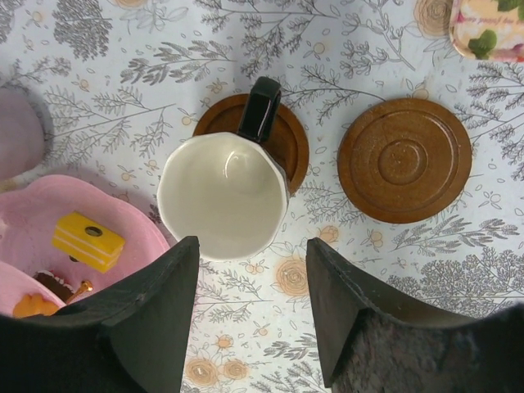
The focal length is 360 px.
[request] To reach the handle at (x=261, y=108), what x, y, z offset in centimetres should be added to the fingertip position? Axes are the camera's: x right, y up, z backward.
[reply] 0.5, 7.4, -6.3
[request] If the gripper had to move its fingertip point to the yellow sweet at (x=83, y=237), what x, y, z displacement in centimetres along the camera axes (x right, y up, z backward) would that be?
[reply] -17.0, -1.9, -20.4
